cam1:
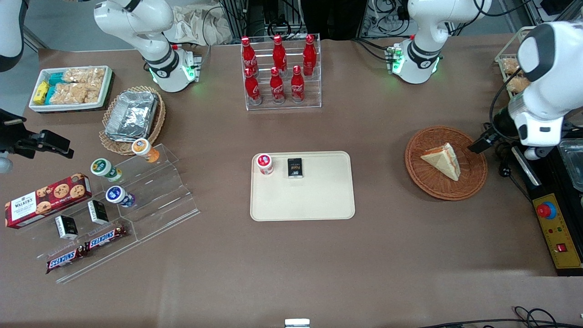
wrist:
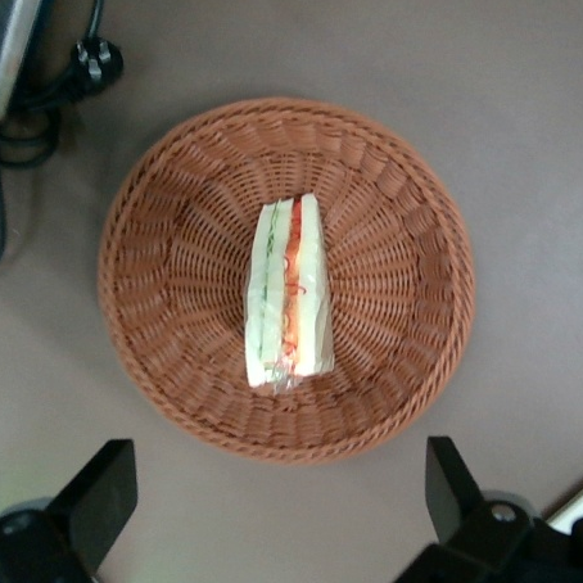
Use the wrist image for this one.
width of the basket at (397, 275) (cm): 29.0
